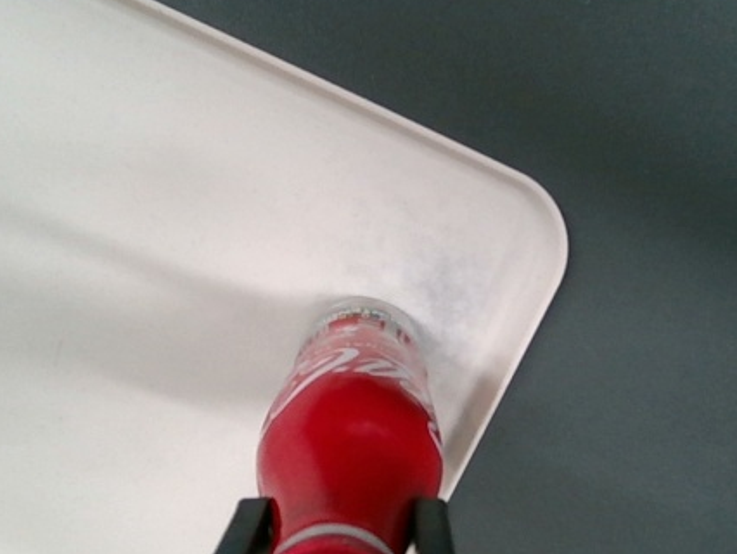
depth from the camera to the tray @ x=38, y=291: 27.8cm
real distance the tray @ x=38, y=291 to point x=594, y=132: 23.8cm
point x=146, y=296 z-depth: 27.9cm
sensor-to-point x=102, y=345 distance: 28.2cm
